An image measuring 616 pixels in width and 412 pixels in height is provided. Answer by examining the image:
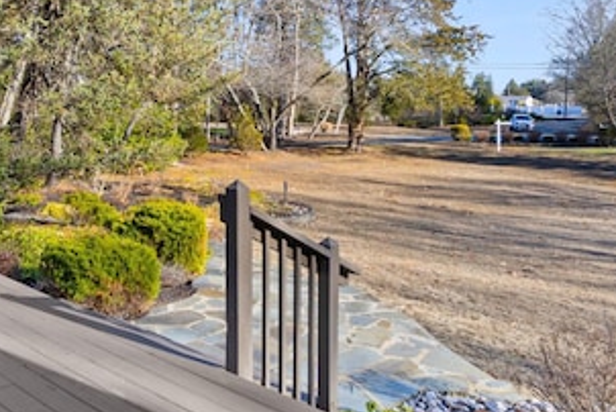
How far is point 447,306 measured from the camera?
18.7ft

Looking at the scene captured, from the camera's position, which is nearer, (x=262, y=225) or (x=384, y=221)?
(x=262, y=225)

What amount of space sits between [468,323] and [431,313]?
0.31 m

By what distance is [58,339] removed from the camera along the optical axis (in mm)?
2912

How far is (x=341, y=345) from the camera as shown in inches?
179

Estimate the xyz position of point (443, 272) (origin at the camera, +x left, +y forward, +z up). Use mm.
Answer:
(-1351, 6900, -650)

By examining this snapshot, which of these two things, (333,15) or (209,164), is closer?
(209,164)

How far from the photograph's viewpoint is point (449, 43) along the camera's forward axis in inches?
790

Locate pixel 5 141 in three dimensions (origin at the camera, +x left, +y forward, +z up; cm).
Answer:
(336, 619, 69)

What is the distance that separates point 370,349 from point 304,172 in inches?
437

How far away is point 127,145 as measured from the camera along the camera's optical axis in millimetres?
7365

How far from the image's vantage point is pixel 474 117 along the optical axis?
121 ft

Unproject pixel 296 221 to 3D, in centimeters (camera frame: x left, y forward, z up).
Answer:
(21, 905, -20)

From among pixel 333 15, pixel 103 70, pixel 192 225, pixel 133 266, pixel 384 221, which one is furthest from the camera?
pixel 333 15

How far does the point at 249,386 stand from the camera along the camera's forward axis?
264 centimetres

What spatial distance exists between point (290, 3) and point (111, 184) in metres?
9.69

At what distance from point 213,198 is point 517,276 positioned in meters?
4.89

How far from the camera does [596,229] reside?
975cm

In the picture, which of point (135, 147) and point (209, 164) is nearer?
point (135, 147)

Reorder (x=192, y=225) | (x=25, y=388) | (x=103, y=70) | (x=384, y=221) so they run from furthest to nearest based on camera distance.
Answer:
1. (x=384, y=221)
2. (x=103, y=70)
3. (x=192, y=225)
4. (x=25, y=388)

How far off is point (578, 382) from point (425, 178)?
40.3 ft

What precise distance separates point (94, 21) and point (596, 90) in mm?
20209

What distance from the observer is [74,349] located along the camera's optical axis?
281 cm
